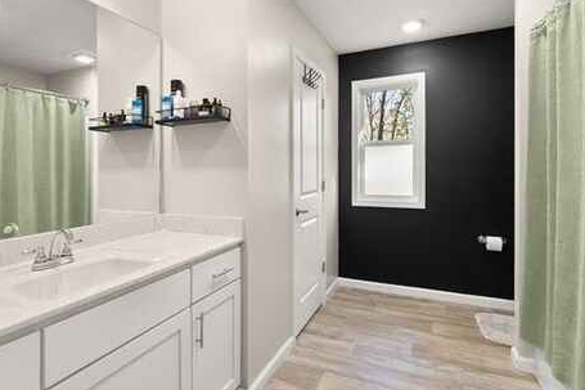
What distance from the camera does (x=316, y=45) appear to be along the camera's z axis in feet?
9.59

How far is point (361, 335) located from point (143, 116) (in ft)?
7.43

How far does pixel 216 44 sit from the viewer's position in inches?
70.2

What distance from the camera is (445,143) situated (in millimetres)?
3267

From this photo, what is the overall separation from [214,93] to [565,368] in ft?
7.22

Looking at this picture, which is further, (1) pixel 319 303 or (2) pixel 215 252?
(1) pixel 319 303

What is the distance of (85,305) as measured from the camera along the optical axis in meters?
0.98

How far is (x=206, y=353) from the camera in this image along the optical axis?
1562 millimetres

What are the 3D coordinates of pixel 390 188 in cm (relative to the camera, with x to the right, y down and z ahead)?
(102, -9, 357)

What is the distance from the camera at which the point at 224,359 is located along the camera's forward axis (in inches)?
67.2

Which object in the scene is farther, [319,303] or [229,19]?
[319,303]

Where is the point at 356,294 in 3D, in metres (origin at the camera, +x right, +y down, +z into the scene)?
(0.64, 1.00, 3.53)

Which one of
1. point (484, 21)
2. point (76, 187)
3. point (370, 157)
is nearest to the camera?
point (76, 187)

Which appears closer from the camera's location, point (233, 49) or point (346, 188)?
point (233, 49)

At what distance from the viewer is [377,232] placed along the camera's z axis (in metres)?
3.58

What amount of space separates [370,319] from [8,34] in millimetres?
3072

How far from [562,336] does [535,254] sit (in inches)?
20.4

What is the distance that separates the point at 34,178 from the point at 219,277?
0.96 metres

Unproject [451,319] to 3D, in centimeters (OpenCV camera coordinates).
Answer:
(133, 103, 300)

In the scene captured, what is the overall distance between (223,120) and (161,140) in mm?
489

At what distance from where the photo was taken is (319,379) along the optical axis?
2151 millimetres

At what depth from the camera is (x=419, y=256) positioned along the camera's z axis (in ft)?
11.3

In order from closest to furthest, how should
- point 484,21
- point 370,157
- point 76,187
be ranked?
point 76,187, point 484,21, point 370,157
